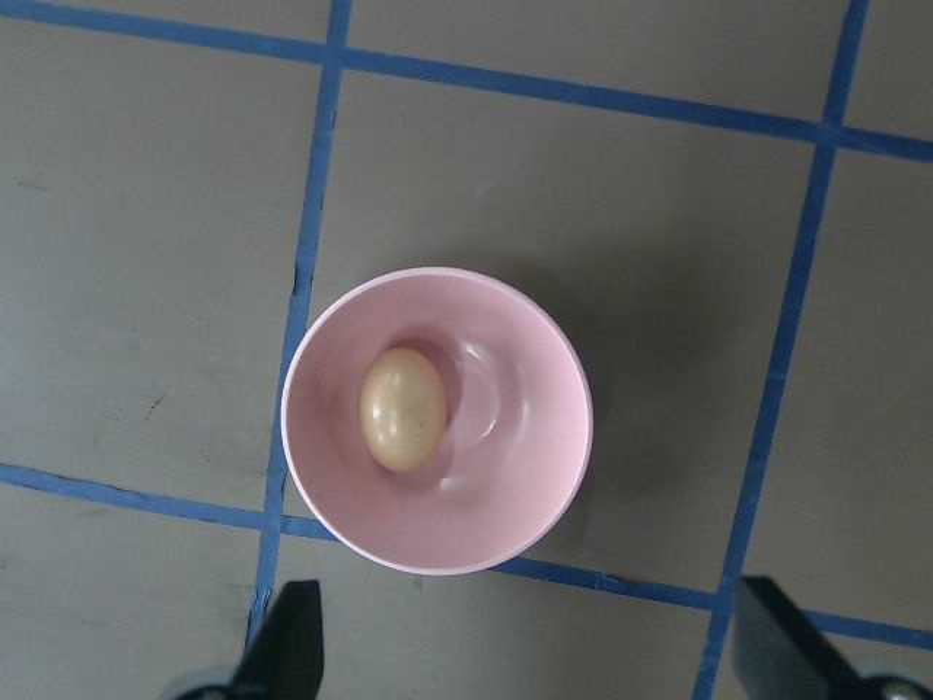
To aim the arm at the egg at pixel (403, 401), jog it 1.7 inches left and 0.7 inches up.
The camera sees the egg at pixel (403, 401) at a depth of 12.3 inches.
